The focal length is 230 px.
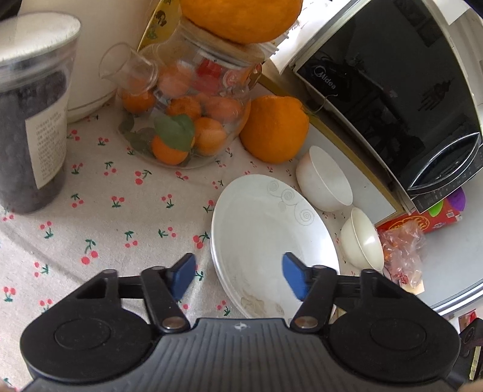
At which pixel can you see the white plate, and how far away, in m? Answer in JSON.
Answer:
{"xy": [265, 229], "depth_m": 0.248}

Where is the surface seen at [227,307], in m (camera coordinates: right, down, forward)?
(-0.010, 0.086, 0.172)

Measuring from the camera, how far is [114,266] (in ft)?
0.44

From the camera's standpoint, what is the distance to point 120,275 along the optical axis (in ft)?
0.44

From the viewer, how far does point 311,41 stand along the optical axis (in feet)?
0.73

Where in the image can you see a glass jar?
(187, 111)

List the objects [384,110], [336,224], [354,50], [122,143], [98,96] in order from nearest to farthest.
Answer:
1. [98,96]
2. [122,143]
3. [354,50]
4. [384,110]
5. [336,224]

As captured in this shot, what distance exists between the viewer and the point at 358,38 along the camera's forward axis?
0.20 m

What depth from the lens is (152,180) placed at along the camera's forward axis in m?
0.19

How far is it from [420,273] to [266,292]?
0.64m

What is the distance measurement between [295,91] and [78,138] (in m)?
0.34

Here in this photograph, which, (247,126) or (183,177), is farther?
(247,126)

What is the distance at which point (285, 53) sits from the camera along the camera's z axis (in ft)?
0.87

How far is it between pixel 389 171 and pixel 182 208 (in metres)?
0.37

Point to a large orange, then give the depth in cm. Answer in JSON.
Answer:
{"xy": [241, 17], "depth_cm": 10.4}

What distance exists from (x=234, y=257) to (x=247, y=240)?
29 mm

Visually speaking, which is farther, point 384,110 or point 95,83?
point 384,110

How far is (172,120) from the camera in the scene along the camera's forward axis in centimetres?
17.6

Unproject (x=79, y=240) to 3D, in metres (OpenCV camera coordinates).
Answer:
(-0.113, 0.026, 0.127)

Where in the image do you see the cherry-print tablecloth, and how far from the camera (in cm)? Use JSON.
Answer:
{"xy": [98, 217], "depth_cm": 14.4}

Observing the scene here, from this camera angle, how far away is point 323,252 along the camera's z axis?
0.26m
